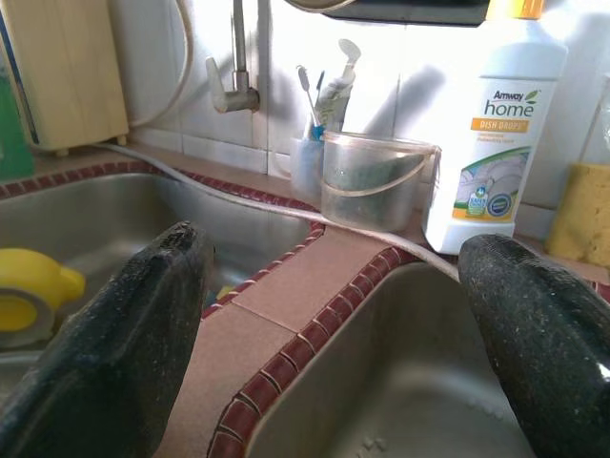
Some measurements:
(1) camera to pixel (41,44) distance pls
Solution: 540 mm
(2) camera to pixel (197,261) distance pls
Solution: 88 mm
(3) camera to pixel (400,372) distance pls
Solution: 401 mm
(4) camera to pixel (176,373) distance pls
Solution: 76 mm
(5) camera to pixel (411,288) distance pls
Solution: 374 mm
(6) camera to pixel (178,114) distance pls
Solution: 644 mm
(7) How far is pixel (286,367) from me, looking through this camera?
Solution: 235 mm
